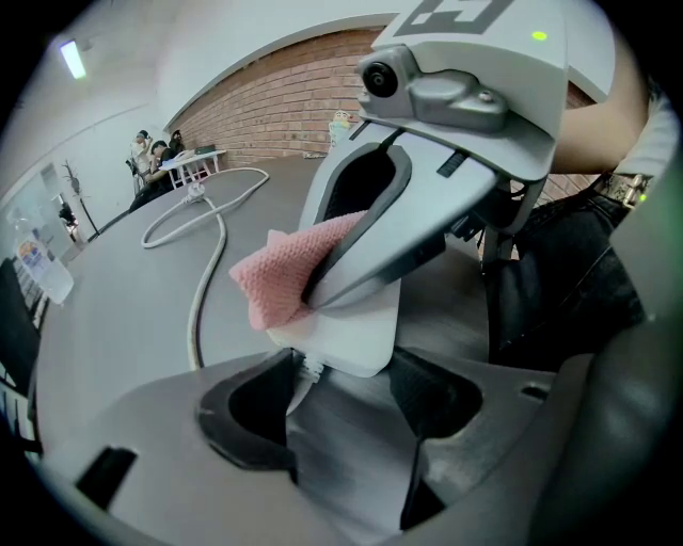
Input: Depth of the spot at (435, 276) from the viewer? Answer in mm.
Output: About 175 millimetres.
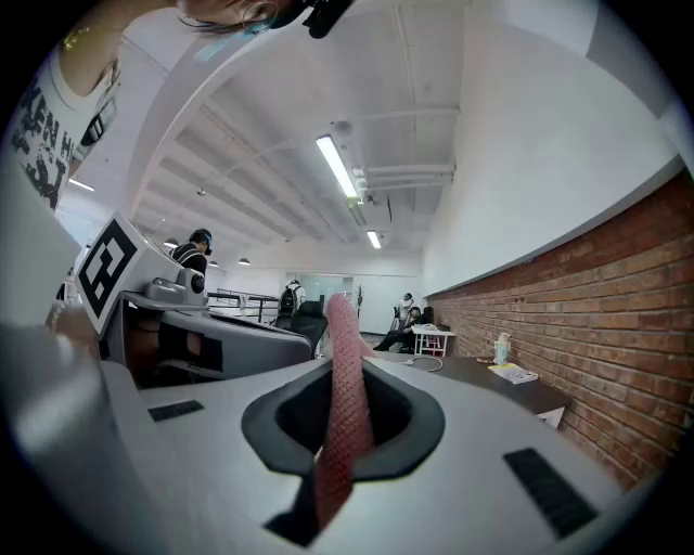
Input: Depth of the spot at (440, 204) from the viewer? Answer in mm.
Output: About 2735 millimetres.
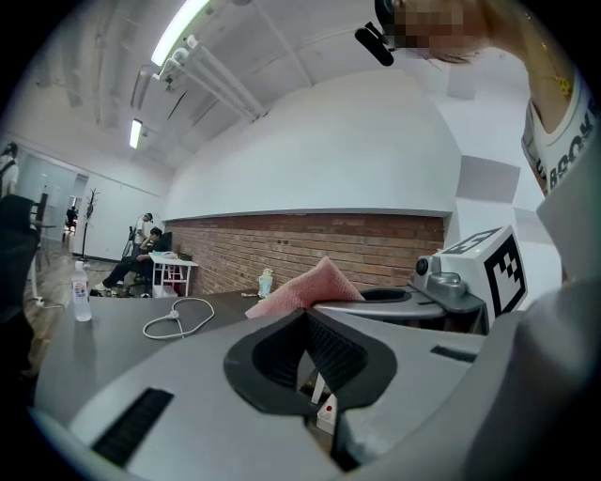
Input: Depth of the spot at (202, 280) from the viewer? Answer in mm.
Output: About 1731 millimetres.
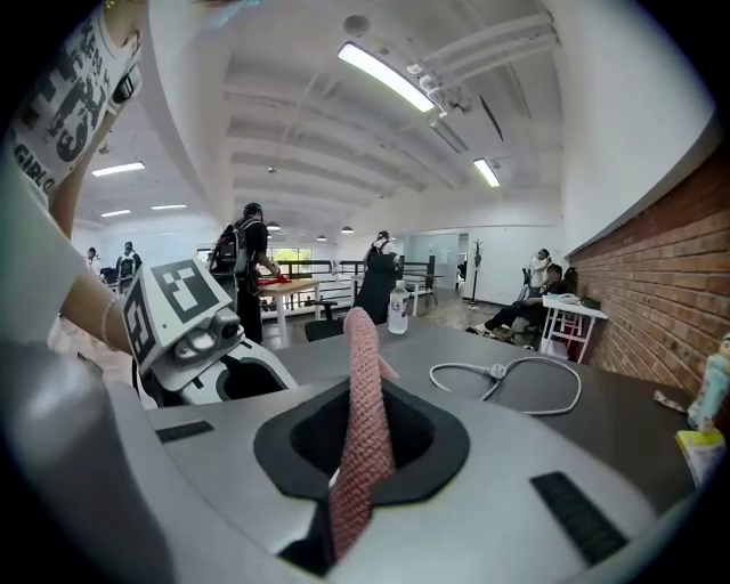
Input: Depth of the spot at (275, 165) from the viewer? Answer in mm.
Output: About 3254 millimetres.
